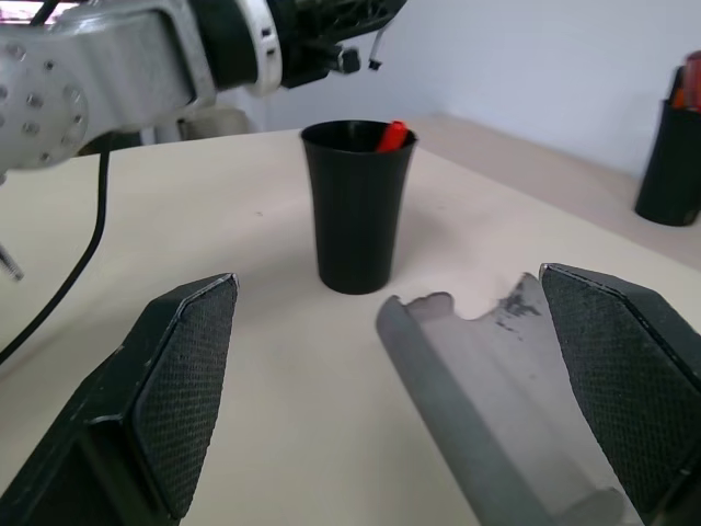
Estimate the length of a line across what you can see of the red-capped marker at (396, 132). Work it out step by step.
True size ≈ 1.8 cm
Edges: (388, 151), (401, 122)
Size in the image = sqrt((401 - 388)^2 + (151 - 122)^2) = 32 px
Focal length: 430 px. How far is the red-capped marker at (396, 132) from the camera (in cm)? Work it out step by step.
Distance from the camera = focal length * true size / size in the image = 430 * 1.8 / 32 = 24.2 cm
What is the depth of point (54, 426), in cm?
5.6
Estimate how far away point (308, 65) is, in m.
0.229
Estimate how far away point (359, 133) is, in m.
0.321
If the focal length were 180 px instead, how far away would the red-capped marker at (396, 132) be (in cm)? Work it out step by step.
Distance from the camera = focal length * true size / size in the image = 180 * 1.8 / 32 = 10.1 cm
